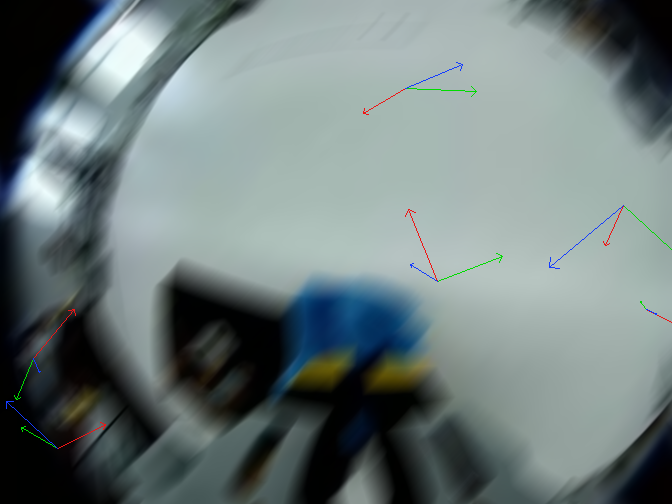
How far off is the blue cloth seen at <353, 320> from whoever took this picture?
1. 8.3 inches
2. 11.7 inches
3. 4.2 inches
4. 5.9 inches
3.

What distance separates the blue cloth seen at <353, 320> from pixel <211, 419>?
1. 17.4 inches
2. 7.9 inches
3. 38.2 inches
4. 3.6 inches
2.

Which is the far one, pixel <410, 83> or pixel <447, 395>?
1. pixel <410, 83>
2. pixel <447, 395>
1.

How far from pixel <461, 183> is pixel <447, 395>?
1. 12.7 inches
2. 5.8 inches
2.

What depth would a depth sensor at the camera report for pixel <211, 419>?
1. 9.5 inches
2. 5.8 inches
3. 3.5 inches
2.

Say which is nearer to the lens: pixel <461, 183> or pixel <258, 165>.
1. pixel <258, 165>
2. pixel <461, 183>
2.

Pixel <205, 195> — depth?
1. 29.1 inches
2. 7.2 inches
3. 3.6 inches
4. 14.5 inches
2.

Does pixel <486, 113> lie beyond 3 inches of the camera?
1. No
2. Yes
2.

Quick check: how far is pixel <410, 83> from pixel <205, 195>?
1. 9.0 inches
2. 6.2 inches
1.

